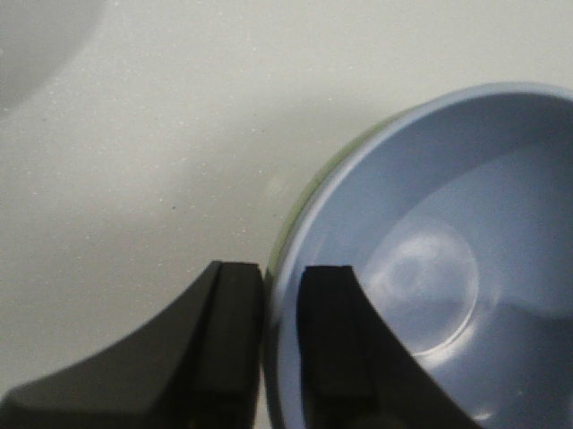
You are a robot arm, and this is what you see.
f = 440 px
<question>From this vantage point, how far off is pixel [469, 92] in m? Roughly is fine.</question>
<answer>0.12 m</answer>
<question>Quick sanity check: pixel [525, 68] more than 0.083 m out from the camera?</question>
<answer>Yes</answer>
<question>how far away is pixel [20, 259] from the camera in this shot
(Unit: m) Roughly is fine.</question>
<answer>0.17 m</answer>
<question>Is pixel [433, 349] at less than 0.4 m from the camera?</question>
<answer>Yes</answer>
